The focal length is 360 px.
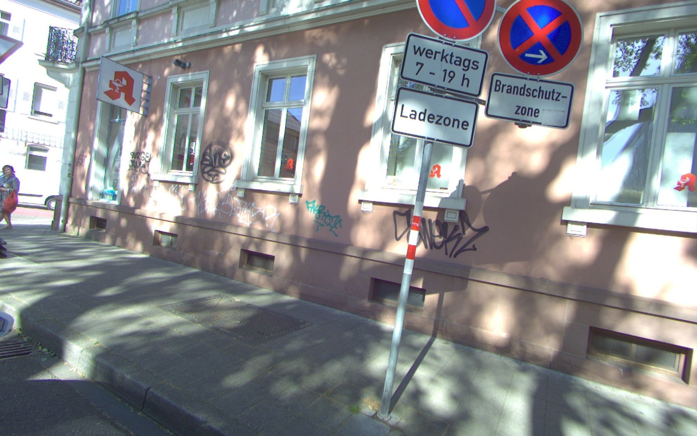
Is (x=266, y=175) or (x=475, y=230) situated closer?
(x=475, y=230)

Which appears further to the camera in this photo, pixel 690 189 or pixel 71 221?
pixel 71 221

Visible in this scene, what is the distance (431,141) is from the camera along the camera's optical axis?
2.46 m

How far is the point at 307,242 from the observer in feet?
17.6

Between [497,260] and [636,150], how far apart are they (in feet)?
6.42

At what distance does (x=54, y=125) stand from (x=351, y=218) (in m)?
26.3

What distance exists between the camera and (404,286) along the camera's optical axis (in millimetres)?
4719

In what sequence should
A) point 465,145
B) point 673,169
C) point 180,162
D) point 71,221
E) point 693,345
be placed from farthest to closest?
point 71,221, point 180,162, point 673,169, point 693,345, point 465,145

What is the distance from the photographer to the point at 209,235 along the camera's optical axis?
6518mm

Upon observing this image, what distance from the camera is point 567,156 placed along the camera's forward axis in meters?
3.81

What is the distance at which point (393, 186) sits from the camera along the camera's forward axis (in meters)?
5.02

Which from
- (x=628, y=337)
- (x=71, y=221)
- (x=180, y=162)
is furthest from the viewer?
(x=71, y=221)

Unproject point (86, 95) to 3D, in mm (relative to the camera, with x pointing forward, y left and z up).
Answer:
(9231, 6789, 3287)

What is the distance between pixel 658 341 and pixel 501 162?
2229 millimetres

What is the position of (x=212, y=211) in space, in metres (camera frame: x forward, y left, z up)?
(6.60, 2.54, 0.29)

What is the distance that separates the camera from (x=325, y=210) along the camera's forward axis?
17.5 feet

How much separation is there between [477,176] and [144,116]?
7166mm

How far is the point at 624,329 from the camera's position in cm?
345

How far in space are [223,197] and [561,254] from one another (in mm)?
5325

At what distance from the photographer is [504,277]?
3.97 metres

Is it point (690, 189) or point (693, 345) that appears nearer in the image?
point (693, 345)

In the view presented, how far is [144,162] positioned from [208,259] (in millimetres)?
3025

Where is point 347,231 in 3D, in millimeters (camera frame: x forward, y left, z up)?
(5146, 28, -54)
